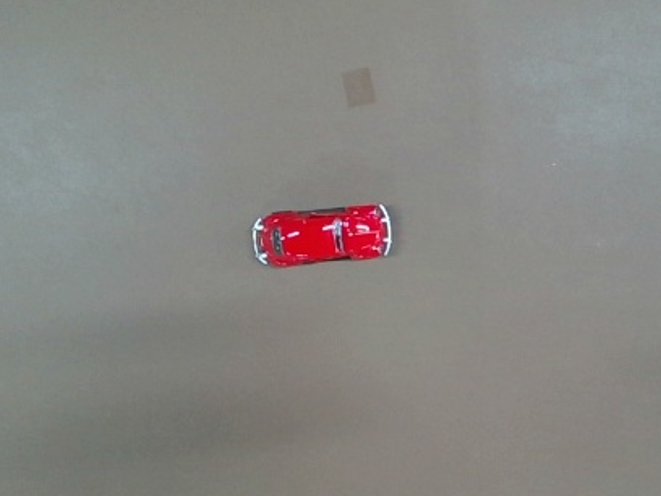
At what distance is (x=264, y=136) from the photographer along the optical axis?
1.807ft

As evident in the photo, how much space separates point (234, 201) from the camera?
21.99 inches

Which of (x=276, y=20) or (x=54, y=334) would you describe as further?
(x=54, y=334)

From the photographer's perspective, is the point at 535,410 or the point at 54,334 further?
the point at 54,334

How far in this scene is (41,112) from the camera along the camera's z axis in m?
0.568

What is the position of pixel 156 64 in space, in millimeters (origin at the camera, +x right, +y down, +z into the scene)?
(-145, -153, 554)

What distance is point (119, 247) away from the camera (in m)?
0.571

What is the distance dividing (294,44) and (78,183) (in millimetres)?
221

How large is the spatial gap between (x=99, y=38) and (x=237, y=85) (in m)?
0.121

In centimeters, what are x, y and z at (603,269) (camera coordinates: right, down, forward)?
(23.9, 1.9, 52.9)

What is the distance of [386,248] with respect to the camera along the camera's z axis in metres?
0.536

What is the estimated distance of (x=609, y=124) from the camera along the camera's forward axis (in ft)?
1.703

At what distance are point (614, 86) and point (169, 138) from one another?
0.380m

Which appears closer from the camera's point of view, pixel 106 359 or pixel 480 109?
pixel 480 109

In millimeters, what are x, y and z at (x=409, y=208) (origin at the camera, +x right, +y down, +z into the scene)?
(69, -34, 543)

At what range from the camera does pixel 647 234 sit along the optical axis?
1.716 feet

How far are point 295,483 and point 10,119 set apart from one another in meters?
0.406

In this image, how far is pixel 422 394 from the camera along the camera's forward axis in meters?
0.556

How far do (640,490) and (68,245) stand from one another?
1.850 ft

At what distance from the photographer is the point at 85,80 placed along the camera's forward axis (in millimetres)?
561

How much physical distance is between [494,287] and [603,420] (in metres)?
0.160
